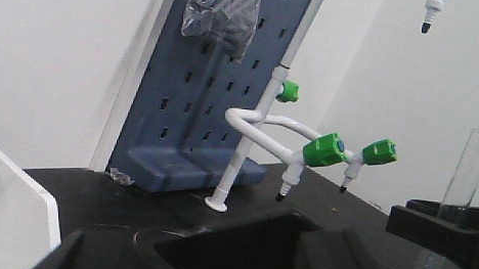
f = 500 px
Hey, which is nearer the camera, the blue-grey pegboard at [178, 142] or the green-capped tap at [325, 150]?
green-capped tap
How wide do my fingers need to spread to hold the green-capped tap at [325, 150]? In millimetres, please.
54
